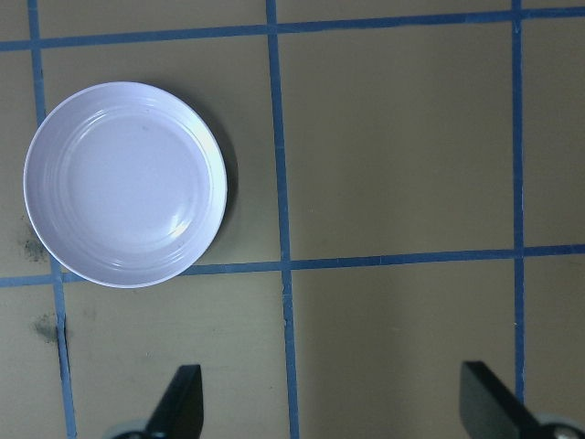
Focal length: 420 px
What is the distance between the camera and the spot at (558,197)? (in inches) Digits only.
16.9

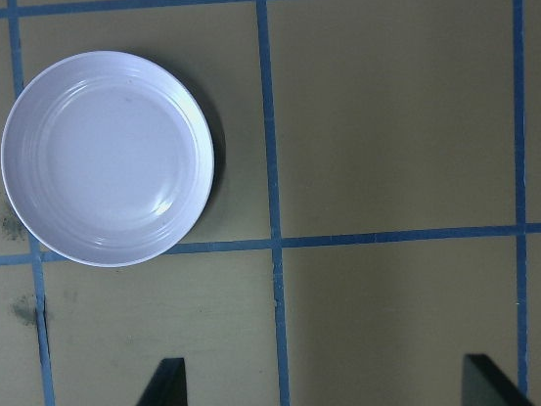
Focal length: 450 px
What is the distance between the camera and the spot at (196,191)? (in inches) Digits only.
17.0

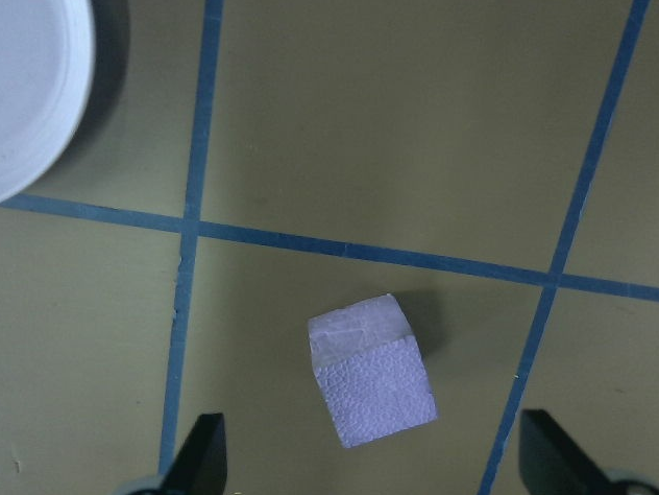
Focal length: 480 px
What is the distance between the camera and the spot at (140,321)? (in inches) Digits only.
12.4

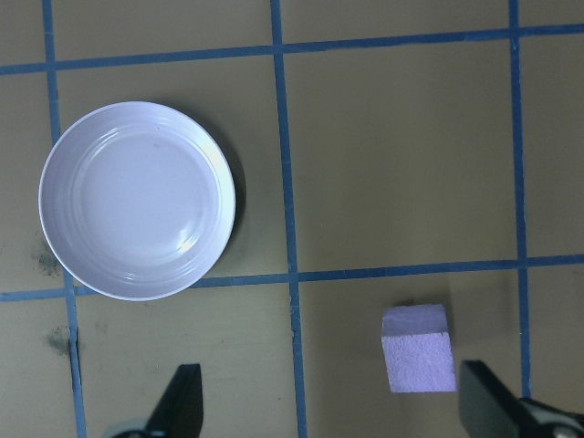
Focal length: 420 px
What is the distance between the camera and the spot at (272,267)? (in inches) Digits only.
17.5

